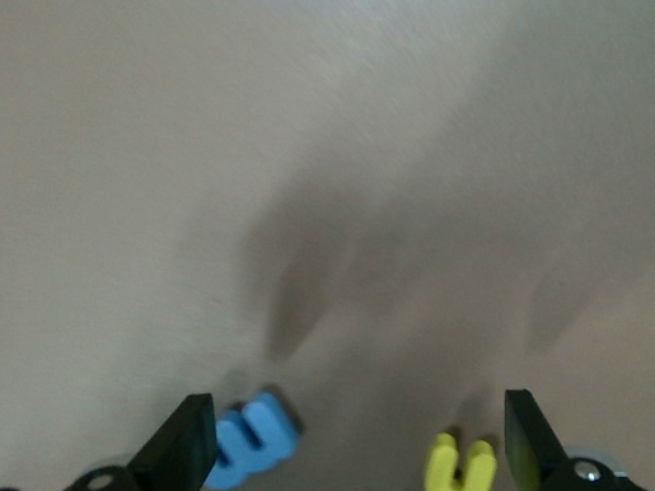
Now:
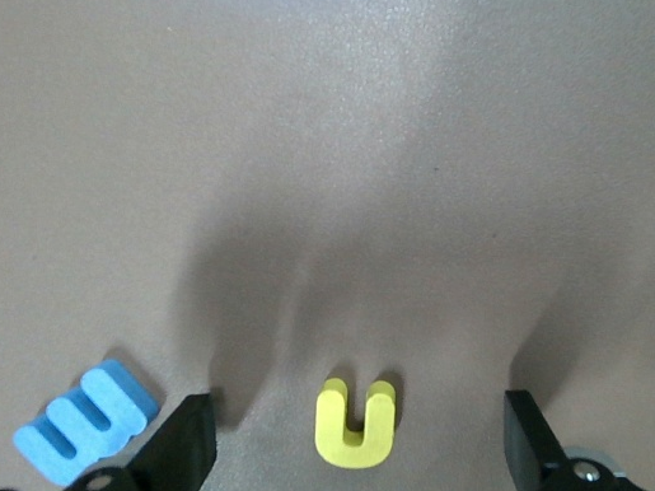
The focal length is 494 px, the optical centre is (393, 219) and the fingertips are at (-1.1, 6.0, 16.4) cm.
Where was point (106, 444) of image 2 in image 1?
[256, 462]
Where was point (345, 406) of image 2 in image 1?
[456, 460]
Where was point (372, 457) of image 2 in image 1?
out of view
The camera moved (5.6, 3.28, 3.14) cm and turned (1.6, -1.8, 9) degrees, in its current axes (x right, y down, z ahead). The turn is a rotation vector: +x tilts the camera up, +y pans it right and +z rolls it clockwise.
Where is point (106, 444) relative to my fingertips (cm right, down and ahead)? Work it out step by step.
Match in image 1: (256, 462)
Lens distortion: small
With the camera's turn undone = (256, 462) rotated by (-1.6, 1.8, -9) degrees = (312, 495)
Parallax in x = 312 - 106 = 206 px
Pixels from centre = 312 - 393 = -81 px
Depth = (focal length × move right - pixels from centre × move ahead) / parallax = (494 × 5.6 - (-81) × 3.14) / 206 = (2766.4 - (-254.34)) / 206 = 3020.74 / 206 = 14.7 cm
Right of the camera ≈ -8.7 cm
Down from the camera ≈ 6.8 cm
Offset = (right, down, depth) - fingertips = (-8.7, 6.8, 14.7) - (-1.1, 6.0, 16.4) = (-7.6, 0.8, -1.7) cm
Between the fingers? no
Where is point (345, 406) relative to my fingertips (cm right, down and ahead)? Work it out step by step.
Match in image 1: (456, 460)
Lens distortion: small
With the camera's turn undone = (456, 460) rotated by (-1.6, 1.8, -9) degrees = (512, 464)
Parallax in x = 512 - 345 = 167 px
Pixels from centre = 512 - 393 = 119 px
Depth = (focal length × move right - pixels from centre × move ahead) / parallax = (494 × 5.6 - 119 × 3.14) / 167 = (2766.4 - 373.66) / 167 = 2392.74 / 167 = 14.3 cm
Right of the camera = (x - centre x) × depth / focal length = (345 - 393) × 14.3 / 494 = -1.4 cm
Down from the camera = (y - centre y) × depth / focal length = (406 - 219) × 14.3 / 494 = 5.4 cm
Offset = (right, down, depth) - fingertips = (-1.4, 5.4, 14.3) - (-1.1, 6.0, 16.4) = (-0.3, -0.6, -2.1) cm
Between the fingers? yes
